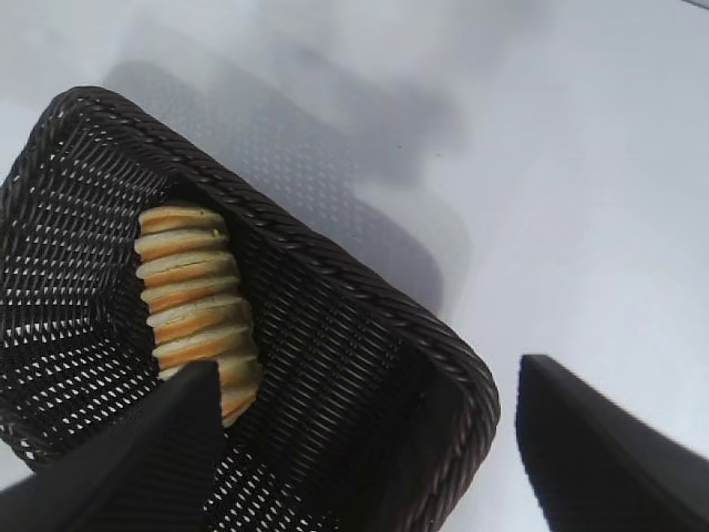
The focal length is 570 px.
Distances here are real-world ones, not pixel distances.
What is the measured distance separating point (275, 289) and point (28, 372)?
15.6 centimetres

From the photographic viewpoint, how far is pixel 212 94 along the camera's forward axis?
1.359 ft

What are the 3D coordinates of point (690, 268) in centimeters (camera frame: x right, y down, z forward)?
(19.6, 0.9, 33.7)

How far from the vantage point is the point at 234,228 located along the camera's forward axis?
0.381 meters

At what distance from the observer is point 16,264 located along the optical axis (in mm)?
348

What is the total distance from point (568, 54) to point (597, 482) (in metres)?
0.337

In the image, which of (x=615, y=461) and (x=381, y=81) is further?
(x=381, y=81)

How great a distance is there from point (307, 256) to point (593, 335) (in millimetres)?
183

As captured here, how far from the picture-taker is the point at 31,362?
1.171 feet

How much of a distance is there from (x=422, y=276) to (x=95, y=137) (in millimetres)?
215

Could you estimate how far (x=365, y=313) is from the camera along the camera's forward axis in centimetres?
36.3

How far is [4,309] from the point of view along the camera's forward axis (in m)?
0.351

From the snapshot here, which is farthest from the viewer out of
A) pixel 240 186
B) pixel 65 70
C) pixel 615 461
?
pixel 65 70

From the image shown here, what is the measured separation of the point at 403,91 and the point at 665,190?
6.88 inches

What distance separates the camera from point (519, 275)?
353 millimetres

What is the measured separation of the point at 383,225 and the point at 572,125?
13.4cm

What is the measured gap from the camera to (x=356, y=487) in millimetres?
353

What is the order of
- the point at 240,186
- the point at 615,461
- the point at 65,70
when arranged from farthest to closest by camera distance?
1. the point at 65,70
2. the point at 240,186
3. the point at 615,461

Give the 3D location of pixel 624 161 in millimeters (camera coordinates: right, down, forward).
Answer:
(164, -57, 352)

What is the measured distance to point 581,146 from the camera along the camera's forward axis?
1.175 feet

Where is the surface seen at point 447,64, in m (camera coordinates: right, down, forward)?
(0.060, -0.127, 0.383)

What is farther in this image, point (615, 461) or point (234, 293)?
point (234, 293)

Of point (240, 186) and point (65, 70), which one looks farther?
point (65, 70)
